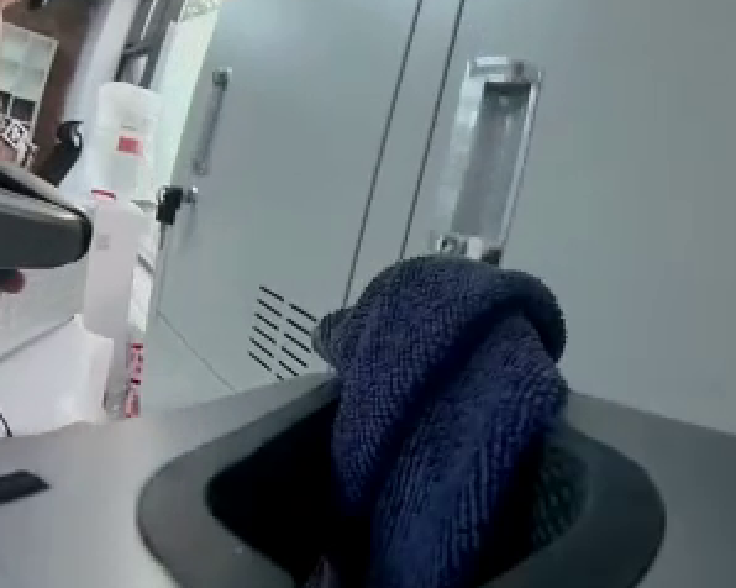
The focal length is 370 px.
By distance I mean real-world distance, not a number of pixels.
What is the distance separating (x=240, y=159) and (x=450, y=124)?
0.202 metres

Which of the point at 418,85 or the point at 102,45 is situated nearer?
the point at 418,85

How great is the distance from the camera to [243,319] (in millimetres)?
310

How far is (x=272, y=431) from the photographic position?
0.085 meters

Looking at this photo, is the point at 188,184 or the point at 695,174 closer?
the point at 695,174

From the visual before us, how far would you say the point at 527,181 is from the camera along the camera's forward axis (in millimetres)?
164

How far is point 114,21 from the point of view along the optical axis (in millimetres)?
2614

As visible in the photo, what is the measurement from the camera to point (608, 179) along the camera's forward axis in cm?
14.1

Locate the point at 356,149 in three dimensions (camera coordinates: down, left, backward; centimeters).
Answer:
(-9.2, 0.8, -22.6)

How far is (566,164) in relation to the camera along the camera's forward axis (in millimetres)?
151

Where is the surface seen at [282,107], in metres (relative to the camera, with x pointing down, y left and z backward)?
(-0.145, 0.072, -0.270)

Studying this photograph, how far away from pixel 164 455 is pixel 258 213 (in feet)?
0.811

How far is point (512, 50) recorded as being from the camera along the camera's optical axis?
158 millimetres

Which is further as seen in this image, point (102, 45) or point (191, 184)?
point (102, 45)

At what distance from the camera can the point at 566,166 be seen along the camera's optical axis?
0.497 feet

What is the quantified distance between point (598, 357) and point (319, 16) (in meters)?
0.302

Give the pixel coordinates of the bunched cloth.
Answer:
(443, 431)

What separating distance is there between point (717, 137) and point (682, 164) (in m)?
0.020

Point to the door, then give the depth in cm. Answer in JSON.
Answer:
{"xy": [729, 137], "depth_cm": 10.5}
